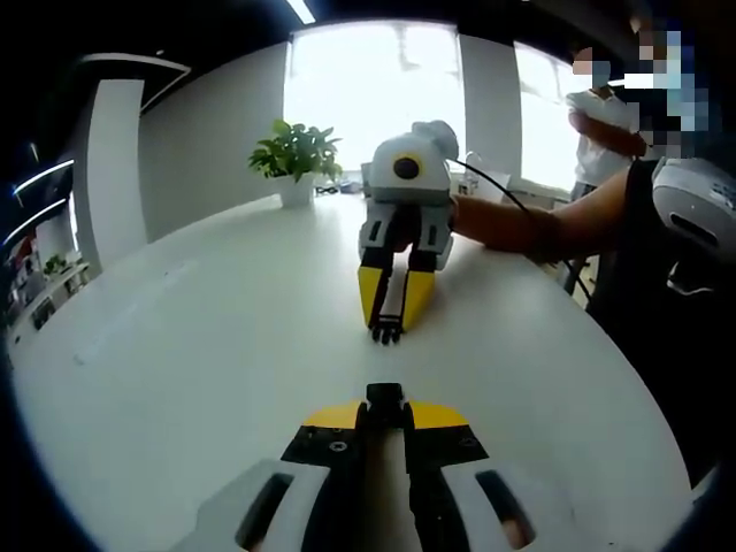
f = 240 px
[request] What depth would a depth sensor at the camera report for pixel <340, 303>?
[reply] 23.2 centimetres
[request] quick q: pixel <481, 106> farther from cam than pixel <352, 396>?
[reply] Yep
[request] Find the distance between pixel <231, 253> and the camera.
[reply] 38.4 centimetres
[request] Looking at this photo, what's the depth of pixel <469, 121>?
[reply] 179.0 centimetres
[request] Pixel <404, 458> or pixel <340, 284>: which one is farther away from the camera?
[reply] Pixel <340, 284>
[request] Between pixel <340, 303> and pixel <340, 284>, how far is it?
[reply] 3.9 centimetres
